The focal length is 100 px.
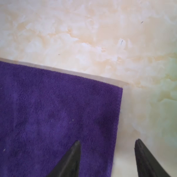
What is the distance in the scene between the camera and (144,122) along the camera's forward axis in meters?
0.124

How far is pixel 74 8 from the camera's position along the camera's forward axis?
176 mm

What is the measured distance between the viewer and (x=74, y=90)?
0.147 metres

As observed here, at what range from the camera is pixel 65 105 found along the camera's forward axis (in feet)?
0.482

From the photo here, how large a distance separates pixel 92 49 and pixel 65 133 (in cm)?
12.1

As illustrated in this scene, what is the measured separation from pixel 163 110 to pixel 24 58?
0.724 ft

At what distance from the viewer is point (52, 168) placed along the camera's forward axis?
137 mm

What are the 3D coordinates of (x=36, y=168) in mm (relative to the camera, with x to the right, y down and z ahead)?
(-63, 95, 140)

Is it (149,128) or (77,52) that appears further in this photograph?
(77,52)

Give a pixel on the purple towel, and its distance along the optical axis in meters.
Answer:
(35, 114), 0.154 meters

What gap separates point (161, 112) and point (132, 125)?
0.044 m

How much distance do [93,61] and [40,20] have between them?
113 millimetres

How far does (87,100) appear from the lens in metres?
0.141

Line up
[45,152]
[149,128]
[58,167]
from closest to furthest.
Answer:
[58,167], [149,128], [45,152]

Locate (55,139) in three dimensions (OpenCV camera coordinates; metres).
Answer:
(-0.041, 0.064, 0.143)

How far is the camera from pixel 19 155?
146mm

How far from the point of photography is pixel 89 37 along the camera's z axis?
16.2 cm

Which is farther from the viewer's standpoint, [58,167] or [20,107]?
[20,107]
